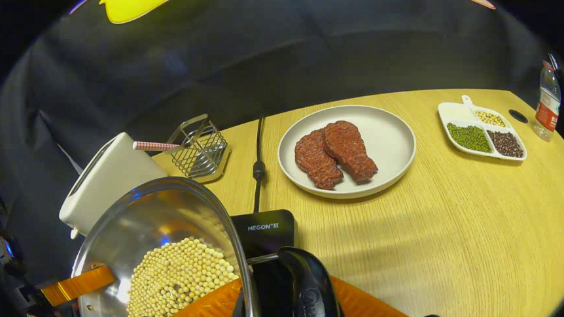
* **real distance the spot at (x=286, y=56) to the spot at (x=406, y=130):** 12 in
* **the spot at (x=197, y=71) distance from lens:** 17 in
* **the spot at (x=226, y=172) compared to the spot at (x=406, y=130), nearer:** the spot at (x=406, y=130)
* **the spot at (x=429, y=59) rearward offset from the spot at (x=436, y=189):** 6 in
* **the spot at (x=286, y=56) depth from viewpoint:** 16 in
* **distance from camera to the spot at (x=214, y=117):** 21 in
